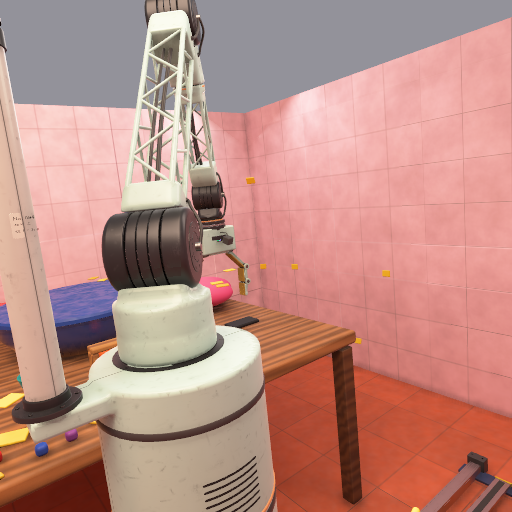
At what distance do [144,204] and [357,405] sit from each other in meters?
2.068

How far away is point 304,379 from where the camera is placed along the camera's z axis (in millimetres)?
2748

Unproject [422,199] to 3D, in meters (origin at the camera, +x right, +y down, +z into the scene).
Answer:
(0.917, -0.311, 2.267)

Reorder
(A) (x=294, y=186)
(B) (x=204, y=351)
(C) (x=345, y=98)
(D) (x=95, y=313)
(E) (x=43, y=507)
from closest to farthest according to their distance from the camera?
(B) (x=204, y=351), (D) (x=95, y=313), (E) (x=43, y=507), (C) (x=345, y=98), (A) (x=294, y=186)

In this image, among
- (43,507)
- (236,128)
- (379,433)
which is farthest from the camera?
(236,128)

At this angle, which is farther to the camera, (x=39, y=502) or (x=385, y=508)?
(x=39, y=502)

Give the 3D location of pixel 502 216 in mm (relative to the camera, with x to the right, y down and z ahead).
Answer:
(1175, -188, 1963)

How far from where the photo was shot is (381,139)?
7.880 ft

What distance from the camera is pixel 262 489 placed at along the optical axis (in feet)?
2.223

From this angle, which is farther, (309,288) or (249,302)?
(249,302)

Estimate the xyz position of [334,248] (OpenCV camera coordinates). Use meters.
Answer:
(0.541, -0.052, 2.836)

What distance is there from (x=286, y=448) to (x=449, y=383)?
3.335ft

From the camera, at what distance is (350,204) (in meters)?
2.662

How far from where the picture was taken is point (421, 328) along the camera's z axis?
2.412 metres

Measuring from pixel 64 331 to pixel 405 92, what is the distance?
6.706 feet

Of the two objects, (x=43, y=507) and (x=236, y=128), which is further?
(x=236, y=128)

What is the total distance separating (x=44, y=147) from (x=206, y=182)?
5.673ft

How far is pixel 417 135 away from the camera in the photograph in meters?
2.225

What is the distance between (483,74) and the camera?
6.301 feet

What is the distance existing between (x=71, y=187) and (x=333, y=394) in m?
2.066

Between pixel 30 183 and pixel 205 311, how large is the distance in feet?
7.224

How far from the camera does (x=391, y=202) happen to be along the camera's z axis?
2423 mm

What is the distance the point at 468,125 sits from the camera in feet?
6.600
